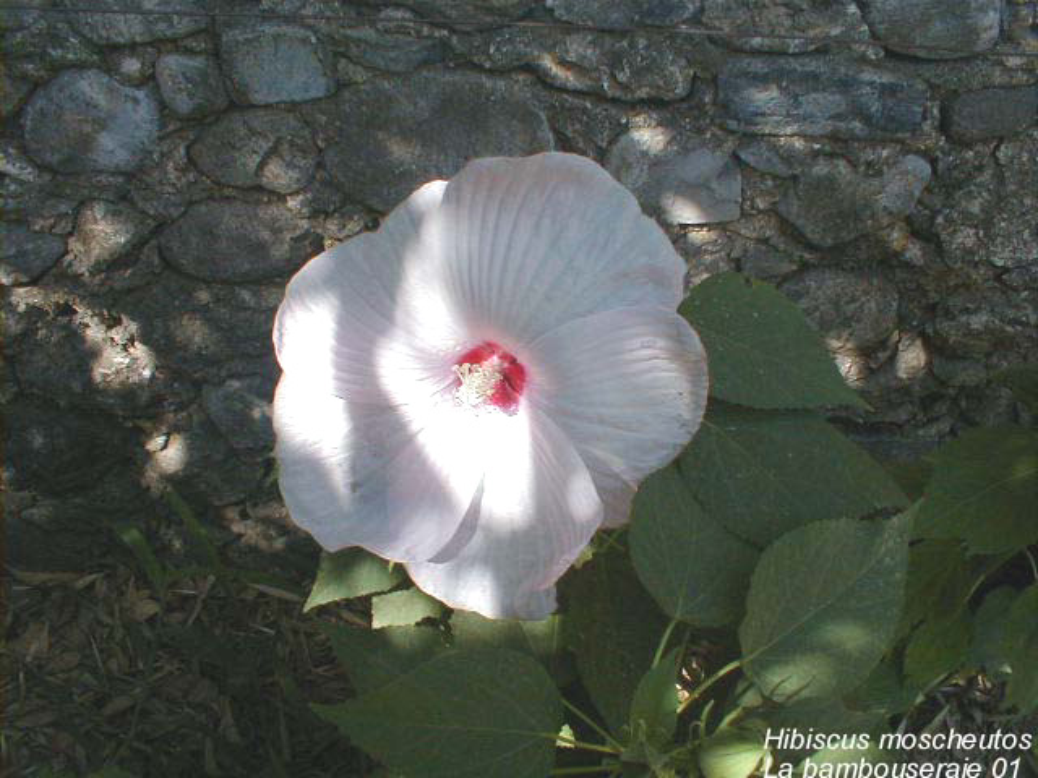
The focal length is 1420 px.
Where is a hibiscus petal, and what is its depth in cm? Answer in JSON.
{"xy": [545, 245], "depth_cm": 58.8}
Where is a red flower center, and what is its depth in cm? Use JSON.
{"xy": [488, 378], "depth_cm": 62.7}
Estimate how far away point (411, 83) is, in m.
0.989
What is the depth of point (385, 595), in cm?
73.6
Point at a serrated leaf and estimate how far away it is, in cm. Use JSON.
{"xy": [780, 472], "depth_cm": 65.5}
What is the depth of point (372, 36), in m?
0.973
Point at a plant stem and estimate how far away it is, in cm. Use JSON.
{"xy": [709, 684], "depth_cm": 67.7}
